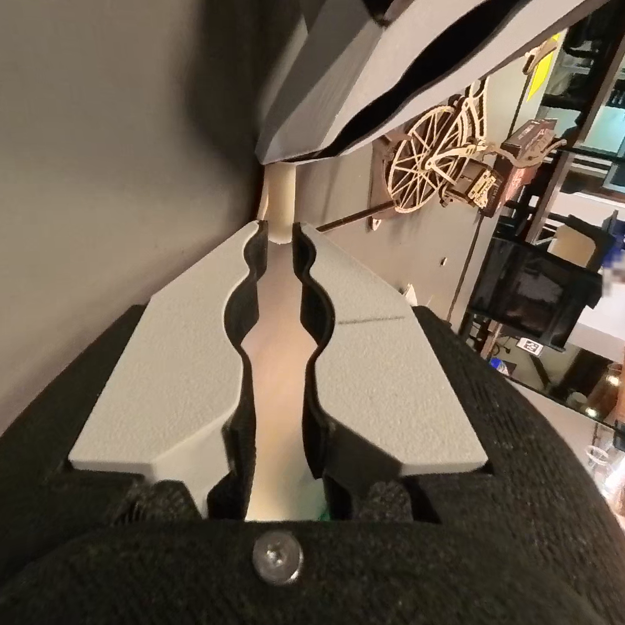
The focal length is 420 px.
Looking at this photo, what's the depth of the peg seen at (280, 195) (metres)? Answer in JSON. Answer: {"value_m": 0.141}
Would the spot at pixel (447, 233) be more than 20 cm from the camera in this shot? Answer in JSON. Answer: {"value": true}
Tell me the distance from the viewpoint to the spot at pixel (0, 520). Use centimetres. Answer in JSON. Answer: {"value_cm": 5.8}
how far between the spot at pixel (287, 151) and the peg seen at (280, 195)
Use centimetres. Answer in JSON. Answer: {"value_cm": 2.0}
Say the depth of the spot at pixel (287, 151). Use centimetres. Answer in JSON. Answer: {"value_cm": 12.3}
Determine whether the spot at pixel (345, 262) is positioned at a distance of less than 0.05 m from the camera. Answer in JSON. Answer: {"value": false}
